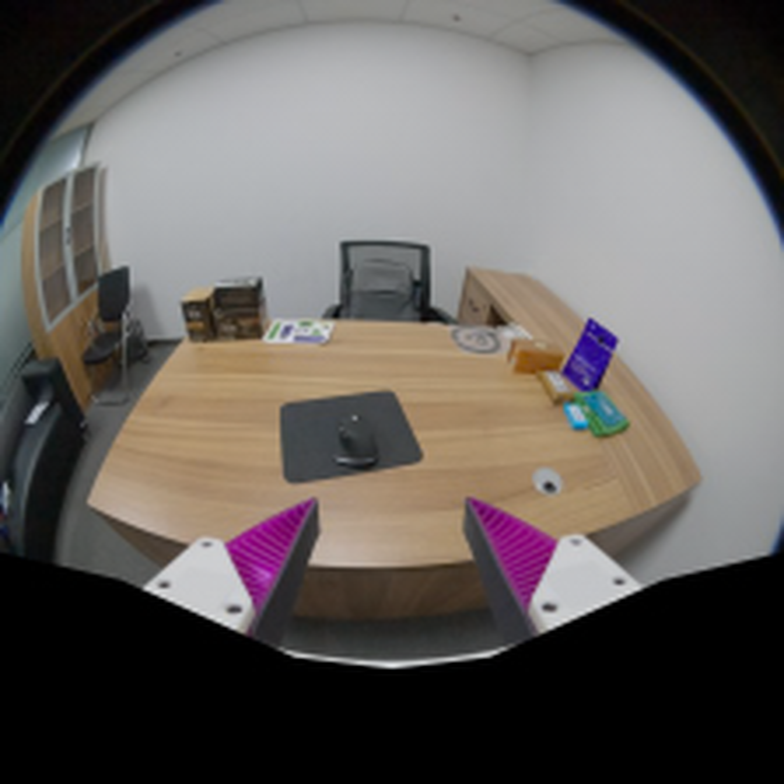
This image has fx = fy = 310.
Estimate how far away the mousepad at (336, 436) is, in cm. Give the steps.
Physical span ≈ 26.5 cm
Edges: (280, 444), (412, 427)
Apparent span = √((412 - 280)² + (444 - 427)²) = 133 px
Depth = focal length × physical span / apparent span = 310 × 26.5 / 133 = 61.8 cm
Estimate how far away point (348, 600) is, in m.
0.613
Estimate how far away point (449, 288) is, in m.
2.027
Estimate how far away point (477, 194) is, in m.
1.605
